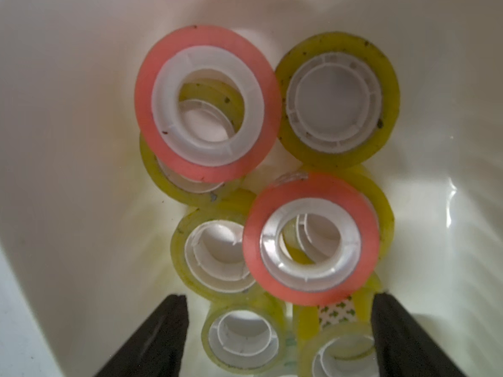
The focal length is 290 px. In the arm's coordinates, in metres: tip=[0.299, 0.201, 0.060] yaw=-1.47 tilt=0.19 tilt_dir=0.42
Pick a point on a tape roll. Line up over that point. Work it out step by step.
Tape roll: pixel (336, 77)
Where the gripper would land: (278, 276)
Gap right in the picture ~ 0.020 m
Gap up in the picture ~ 0.069 m
Picture right, in the arm's axes = (cos(yaw), sin(yaw)) = (cos(-1.47), sin(-1.47)) = (0.101, -0.995)
Picture up, in the arm's axes = (-sin(yaw), cos(yaw)) = (0.995, 0.101)
Move = gap right * picture right + gap up * picture up = 0.020 * (0.101, -0.995) + 0.069 * (0.995, 0.101) = (0.071, -0.013) m
New position = tip + move = (0.299, 0.201) + (0.071, -0.013) = (0.370, 0.188) m
Length of the move = sqrt(0.071**2 + (-0.013)**2) = 0.072 m
Already lined up (within 0.02 m)? 0.072 >= 0.02, so no
